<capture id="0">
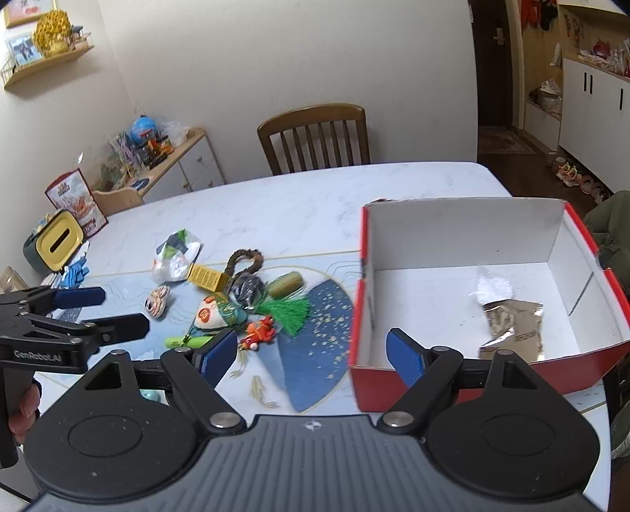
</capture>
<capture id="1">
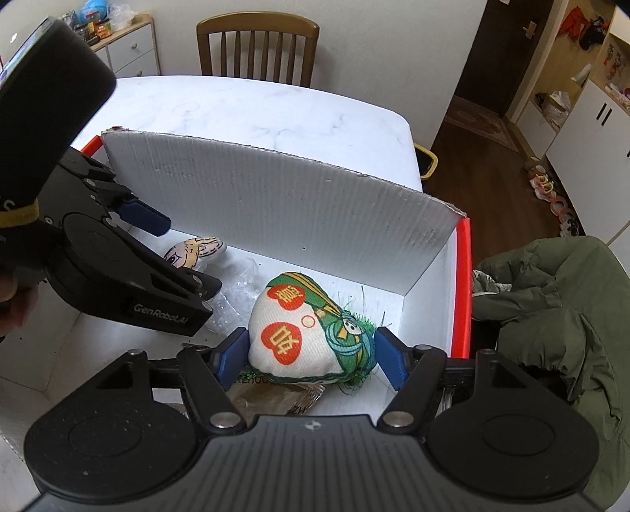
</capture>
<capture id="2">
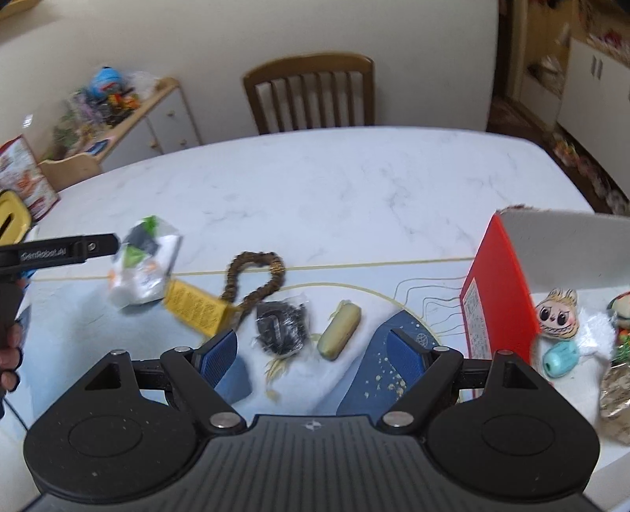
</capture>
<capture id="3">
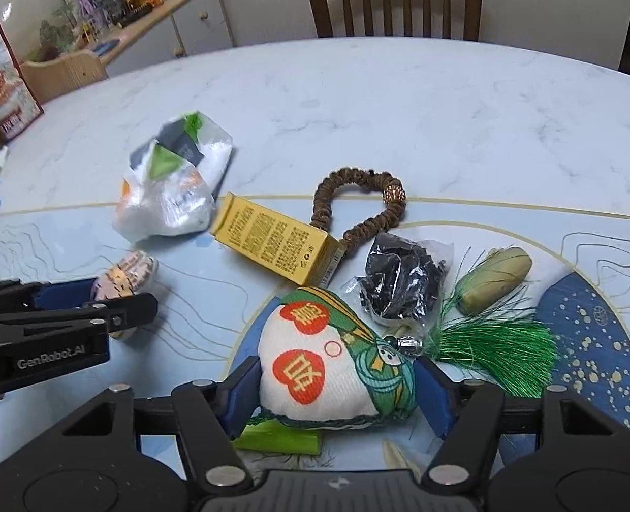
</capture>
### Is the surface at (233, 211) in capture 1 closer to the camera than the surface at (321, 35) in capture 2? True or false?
True.

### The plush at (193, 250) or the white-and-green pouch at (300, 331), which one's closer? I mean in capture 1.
The white-and-green pouch.

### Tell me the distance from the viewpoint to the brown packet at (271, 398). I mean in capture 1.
~16.9 centimetres.

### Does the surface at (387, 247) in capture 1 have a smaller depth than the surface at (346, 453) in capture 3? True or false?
False.

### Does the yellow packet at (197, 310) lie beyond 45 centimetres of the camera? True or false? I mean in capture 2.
False.

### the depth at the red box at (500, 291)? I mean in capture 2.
~16.7 centimetres.

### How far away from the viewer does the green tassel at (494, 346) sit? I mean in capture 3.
~17.7 centimetres.

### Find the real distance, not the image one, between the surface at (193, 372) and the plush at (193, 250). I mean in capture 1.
~15.2 centimetres.

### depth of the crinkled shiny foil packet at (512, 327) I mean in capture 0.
~23.8 centimetres.

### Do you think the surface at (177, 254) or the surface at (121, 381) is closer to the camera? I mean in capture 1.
The surface at (121, 381).

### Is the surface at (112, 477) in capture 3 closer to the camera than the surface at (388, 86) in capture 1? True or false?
True.

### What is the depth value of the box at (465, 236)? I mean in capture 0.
~34.2 centimetres.

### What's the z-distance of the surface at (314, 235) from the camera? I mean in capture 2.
~33.0 centimetres.

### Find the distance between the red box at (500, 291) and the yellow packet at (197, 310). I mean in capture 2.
~24.4 centimetres.

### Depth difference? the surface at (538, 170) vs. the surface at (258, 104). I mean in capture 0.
~60.7 centimetres.

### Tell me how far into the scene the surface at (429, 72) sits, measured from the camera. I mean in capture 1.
~89.0 centimetres.

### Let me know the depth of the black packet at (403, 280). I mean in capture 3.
~19.0 centimetres.

